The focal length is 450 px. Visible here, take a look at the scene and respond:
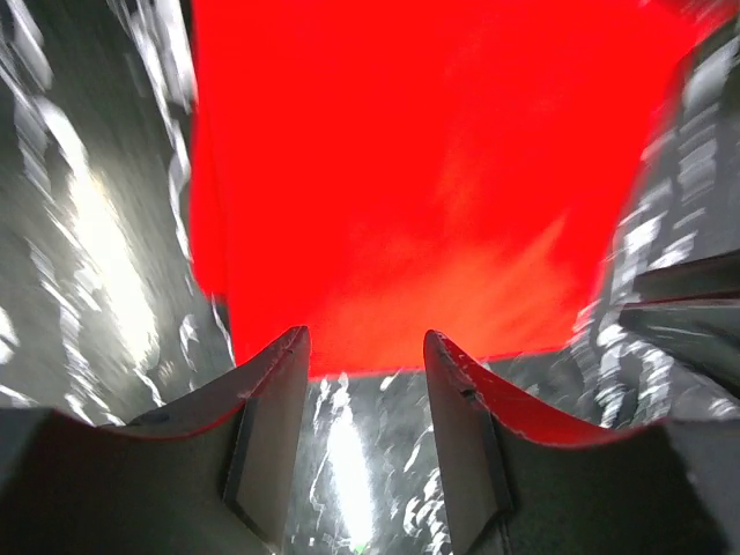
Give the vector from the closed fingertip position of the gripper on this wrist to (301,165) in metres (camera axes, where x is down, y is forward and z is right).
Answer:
(-0.073, 0.061, -0.031)

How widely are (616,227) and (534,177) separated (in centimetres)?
8.6

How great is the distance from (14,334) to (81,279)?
0.038 m

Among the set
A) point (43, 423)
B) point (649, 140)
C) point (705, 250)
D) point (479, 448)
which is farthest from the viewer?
point (705, 250)

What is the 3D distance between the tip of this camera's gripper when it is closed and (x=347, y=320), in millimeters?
101

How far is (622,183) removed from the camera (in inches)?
10.75

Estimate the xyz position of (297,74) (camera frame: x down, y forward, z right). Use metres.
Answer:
(-0.090, 0.194, -0.032)

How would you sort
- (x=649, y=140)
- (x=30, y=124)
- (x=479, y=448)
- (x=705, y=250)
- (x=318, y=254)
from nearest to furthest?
1. (x=479, y=448)
2. (x=30, y=124)
3. (x=318, y=254)
4. (x=649, y=140)
5. (x=705, y=250)

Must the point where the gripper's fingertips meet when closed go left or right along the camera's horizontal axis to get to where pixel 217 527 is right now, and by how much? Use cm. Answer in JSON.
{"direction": "left", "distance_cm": 2.1}

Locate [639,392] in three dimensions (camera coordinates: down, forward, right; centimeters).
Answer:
(9.3, 37.6, 22.6)

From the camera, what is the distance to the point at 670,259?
0.326 metres

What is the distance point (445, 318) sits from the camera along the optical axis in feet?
0.884

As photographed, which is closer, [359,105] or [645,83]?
[359,105]

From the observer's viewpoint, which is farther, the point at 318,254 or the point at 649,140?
the point at 649,140

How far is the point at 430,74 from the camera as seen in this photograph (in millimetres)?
210

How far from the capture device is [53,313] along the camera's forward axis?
0.655 ft

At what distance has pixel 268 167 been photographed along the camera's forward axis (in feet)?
0.675

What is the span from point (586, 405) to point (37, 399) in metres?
0.363

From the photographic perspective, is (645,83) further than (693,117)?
No

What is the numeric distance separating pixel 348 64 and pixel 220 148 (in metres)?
0.068

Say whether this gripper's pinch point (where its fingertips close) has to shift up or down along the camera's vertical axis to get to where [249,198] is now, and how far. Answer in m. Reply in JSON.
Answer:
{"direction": "up", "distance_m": 0.058}

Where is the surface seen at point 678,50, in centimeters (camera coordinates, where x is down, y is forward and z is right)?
(-13.1, 25.1, 17.3)

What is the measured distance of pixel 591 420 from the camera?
1.205 feet

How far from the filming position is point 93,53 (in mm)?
170

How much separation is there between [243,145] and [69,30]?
7.2 cm

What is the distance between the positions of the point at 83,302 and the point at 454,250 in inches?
7.31

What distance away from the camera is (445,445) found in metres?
0.105
